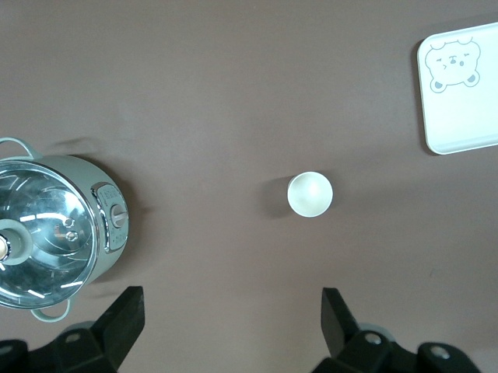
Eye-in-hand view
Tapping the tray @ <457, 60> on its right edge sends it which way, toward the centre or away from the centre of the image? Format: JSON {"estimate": "toward the centre"}
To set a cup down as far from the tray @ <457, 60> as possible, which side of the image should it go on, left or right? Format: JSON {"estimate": "left"}
